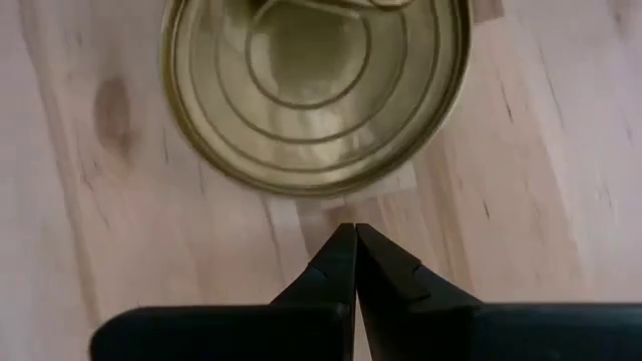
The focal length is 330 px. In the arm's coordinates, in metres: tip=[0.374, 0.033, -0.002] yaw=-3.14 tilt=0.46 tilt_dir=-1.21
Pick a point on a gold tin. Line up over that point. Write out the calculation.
Gold tin: at (313, 83)
Where the gripper would land: (360, 234)
Gap right in the image ≈ -0.014 m
Gap up in the image ≈ 0.051 m
Image right, in the arm's axes = (cos(yaw), sin(yaw)) = (cos(-3.14), sin(-3.14)) = (-1.000, -0.002)
Image up, in the arm's axes = (-sin(yaw), cos(yaw)) = (0.002, -1.000)
Move = gap right × image right + gap up × image up = -0.014 × (-1.000, -0.002) + 0.051 × (0.002, -1.000) = (0.014, -0.051) m
Goal = tip + move = (0.374, 0.033) + (0.014, -0.051) = (0.388, -0.018) m
Distance to move = √(0.014² + (-0.051)²) = 0.053 m
Lined up before moving (within 0.02 m)? 0.053 ≥ 0.02, so no
